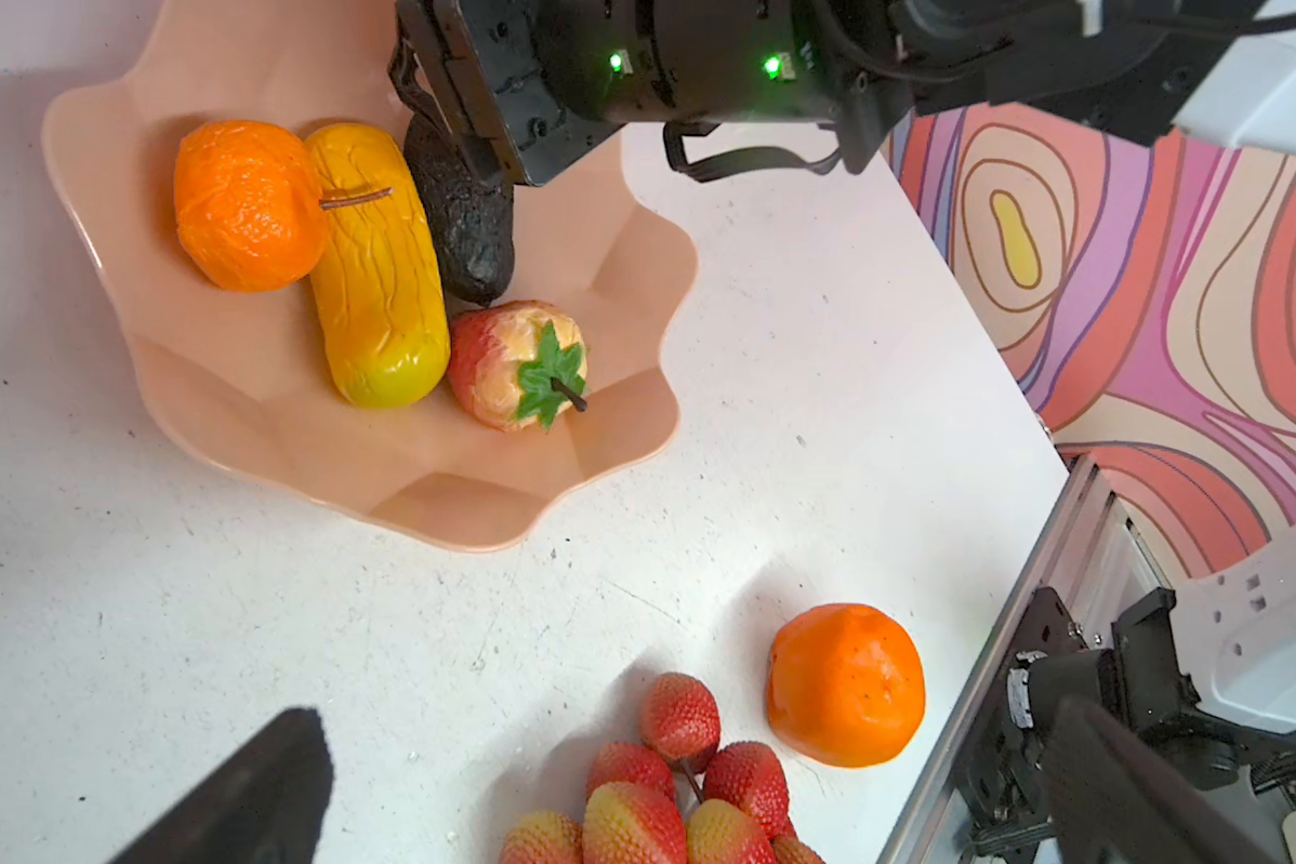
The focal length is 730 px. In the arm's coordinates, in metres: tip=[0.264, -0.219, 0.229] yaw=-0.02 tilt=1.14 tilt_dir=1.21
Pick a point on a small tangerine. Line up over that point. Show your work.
Small tangerine: at (246, 204)
Going straight down, the gripper lands at: (283, 804)
Error right in the image ≈ -0.068 m
Error up in the image ≈ 0.166 m
Image right, in the arm's axes = (cos(yaw), sin(yaw)) = (cos(-0.02), sin(-0.02)) = (1.000, -0.020)
Image up, in the arm's axes = (-sin(yaw), cos(yaw)) = (0.020, 1.000)
Move = error right × image right + error up × image up = -0.068 × (1.000, -0.020) + 0.166 × (0.020, 1.000) = (-0.065, 0.167) m
Target = tip + move = (0.264, -0.219) + (-0.065, 0.167) = (0.199, -0.052) m
Distance to move = √((-0.065)² + 0.167²) = 0.179 m
Lined up before moving (within 0.02 m)? 0.179 ≥ 0.02, so no
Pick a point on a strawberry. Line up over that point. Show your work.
Strawberry: at (514, 367)
Going straight down, the gripper lands at: (283, 804)
Error right in the image ≈ 0.039 m
Error up in the image ≈ 0.145 m
Image right, in the arm's axes = (cos(yaw), sin(yaw)) = (cos(-0.02), sin(-0.02)) = (1.000, -0.020)
Image up, in the arm's axes = (-sin(yaw), cos(yaw)) = (0.020, 1.000)
Move = error right × image right + error up × image up = 0.039 × (1.000, -0.020) + 0.145 × (0.020, 1.000) = (0.042, 0.144) m
Target = tip + move = (0.264, -0.219) + (0.042, 0.144) = (0.306, -0.075) m
Distance to move = √(0.042² + 0.144²) = 0.150 m
Lined up before moving (within 0.02 m)? 0.150 ≥ 0.02, so no
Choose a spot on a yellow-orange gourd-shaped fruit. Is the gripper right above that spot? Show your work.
Yellow-orange gourd-shaped fruit: at (375, 267)
Going straight down, the gripper lands at: (283, 804)
Error right in the image ≈ -0.020 m (as if seen from straight overhead; perspective puts the point's pixel right of the landing spot)
Error up in the image ≈ 0.170 m
Image right, in the arm's axes = (cos(yaw), sin(yaw)) = (cos(-0.02), sin(-0.02)) = (1.000, -0.020)
Image up, in the arm's axes = (-sin(yaw), cos(yaw)) = (0.020, 1.000)
Move = error right × image right + error up × image up = -0.020 × (1.000, -0.020) + 0.170 × (0.020, 1.000) = (-0.017, 0.170) m
Target = tip + move = (0.264, -0.219) + (-0.017, 0.170) = (0.247, -0.049) m
Distance to move = √((-0.017)² + 0.170²) = 0.171 m
Lined up (within 0.02 m)? 0.171 ≥ 0.02, so no
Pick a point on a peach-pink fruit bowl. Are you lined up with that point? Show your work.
Peach-pink fruit bowl: at (216, 40)
Going straight down, the gripper lands at: (283, 804)
Error right in the image ≈ -0.097 m
Error up in the image ≈ 0.239 m
Image right, in the arm's axes = (cos(yaw), sin(yaw)) = (cos(-0.02), sin(-0.02)) = (1.000, -0.020)
Image up, in the arm's axes = (-sin(yaw), cos(yaw)) = (0.020, 1.000)
Move = error right × image right + error up × image up = -0.097 × (1.000, -0.020) + 0.239 × (0.020, 1.000) = (-0.092, 0.241) m
Target = tip + move = (0.264, -0.219) + (-0.092, 0.241) = (0.172, 0.022) m
Distance to move = √((-0.092)² + 0.241²) = 0.258 m
Lined up (within 0.02 m)? 0.258 ≥ 0.02, so no
